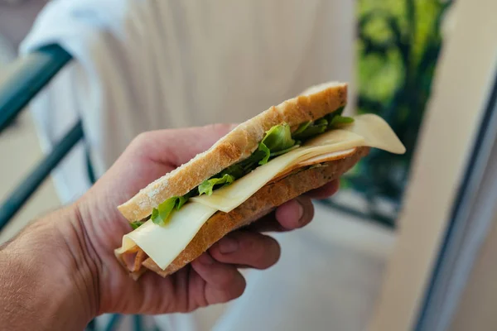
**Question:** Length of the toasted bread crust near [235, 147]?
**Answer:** approximately 11.4cm

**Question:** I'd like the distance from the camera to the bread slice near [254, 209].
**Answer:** approximately 30.4cm

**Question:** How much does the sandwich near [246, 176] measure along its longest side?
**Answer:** approximately 13.1cm

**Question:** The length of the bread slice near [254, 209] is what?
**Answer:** approximately 12.1cm

